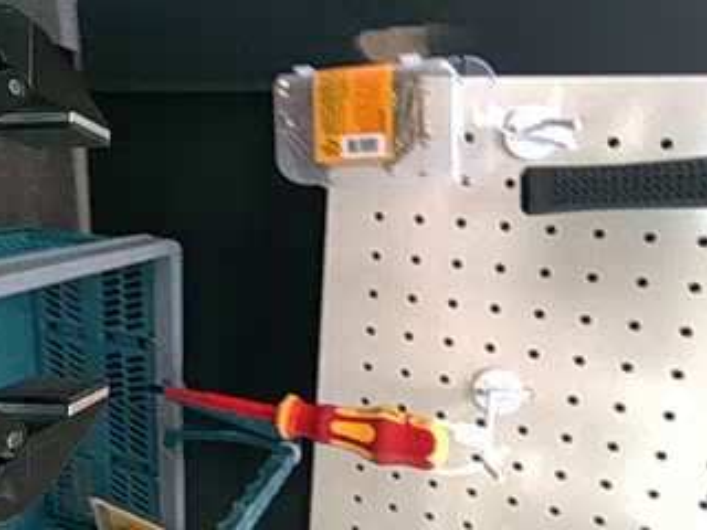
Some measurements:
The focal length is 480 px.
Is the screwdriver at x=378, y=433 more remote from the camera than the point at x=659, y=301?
no
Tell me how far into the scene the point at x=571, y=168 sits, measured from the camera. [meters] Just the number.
0.252
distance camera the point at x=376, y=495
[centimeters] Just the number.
39.2
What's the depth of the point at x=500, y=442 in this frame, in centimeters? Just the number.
36.1
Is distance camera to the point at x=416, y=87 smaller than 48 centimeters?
yes
